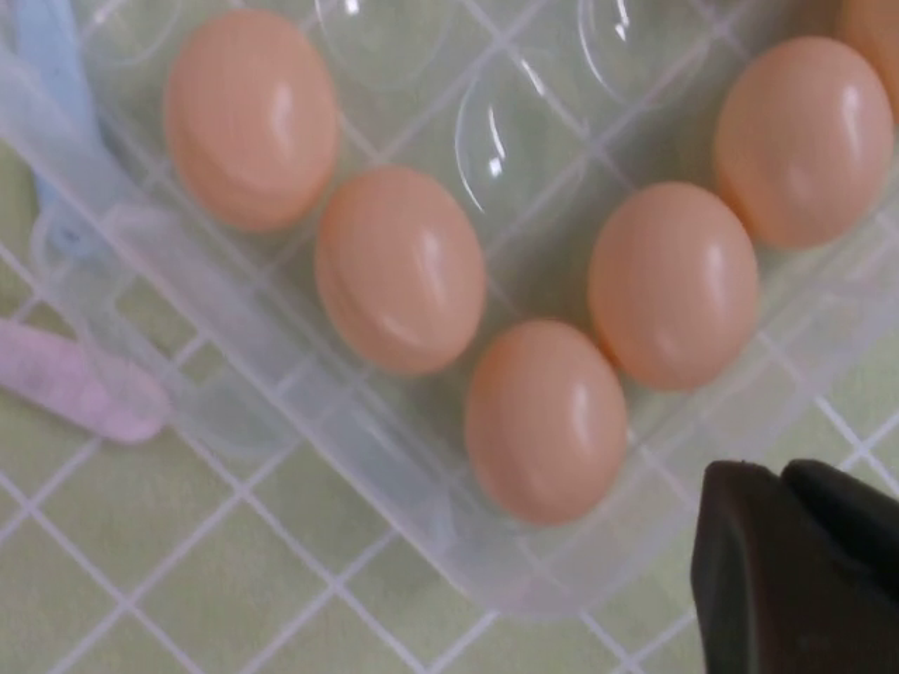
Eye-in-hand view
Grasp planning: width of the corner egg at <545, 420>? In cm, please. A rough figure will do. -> roughly 4 cm
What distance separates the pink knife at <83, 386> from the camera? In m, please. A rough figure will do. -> Roughly 0.27 m from the viewpoint.
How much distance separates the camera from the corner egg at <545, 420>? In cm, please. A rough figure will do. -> Roughly 22 cm from the viewpoint.
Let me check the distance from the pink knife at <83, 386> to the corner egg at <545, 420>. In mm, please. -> Approximately 149 mm.
